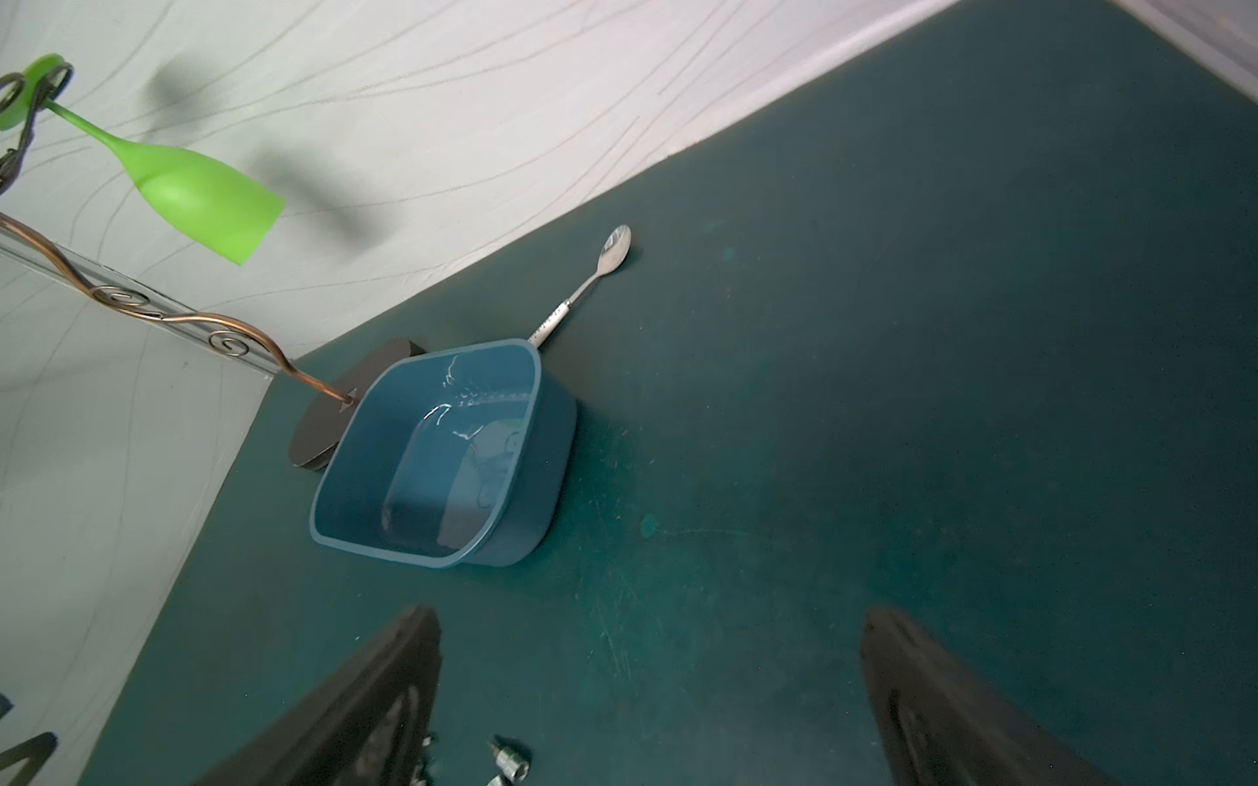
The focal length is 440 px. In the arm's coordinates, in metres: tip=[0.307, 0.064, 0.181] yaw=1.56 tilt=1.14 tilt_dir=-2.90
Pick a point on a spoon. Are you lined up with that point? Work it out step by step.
Spoon: at (613, 252)
Spot straight below the gripper: (802, 687)
Error right in the picture ≈ -0.110 m
Error up in the picture ≈ 0.346 m
Picture right, in the arm's axes = (cos(yaw), sin(yaw)) = (cos(1.56), sin(1.56)) = (0.011, 1.000)
Picture up, in the arm's axes = (-sin(yaw), cos(yaw)) = (-1.000, 0.011)
Move = error right × picture right + error up × picture up = -0.110 × (0.011, 1.000) + 0.346 × (-1.000, 0.011) = (-0.347, -0.106) m
Target = tip + move = (0.307, 0.064) + (-0.347, -0.106) = (-0.040, -0.042) m
Length of the move = √((-0.347)² + (-0.106)²) = 0.363 m
Lined up (within 0.02 m)? 0.363 ≥ 0.02, so no
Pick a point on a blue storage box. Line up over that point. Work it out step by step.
Blue storage box: at (443, 479)
Spot straight below the gripper: (802, 687)
Error right in the picture ≈ -0.301 m
Error up in the picture ≈ 0.161 m
Picture right, in the arm's axes = (cos(yaw), sin(yaw)) = (cos(1.56), sin(1.56)) = (0.011, 1.000)
Picture up, in the arm's axes = (-sin(yaw), cos(yaw)) = (-1.000, 0.011)
Move = error right × picture right + error up × picture up = -0.301 × (0.011, 1.000) + 0.161 × (-1.000, 0.011) = (-0.164, -0.299) m
Target = tip + move = (0.307, 0.064) + (-0.164, -0.299) = (0.143, -0.235) m
Length of the move = √((-0.164)² + (-0.299)²) = 0.341 m
Lined up already (within 0.02 m)? 0.341 ≥ 0.02, so no
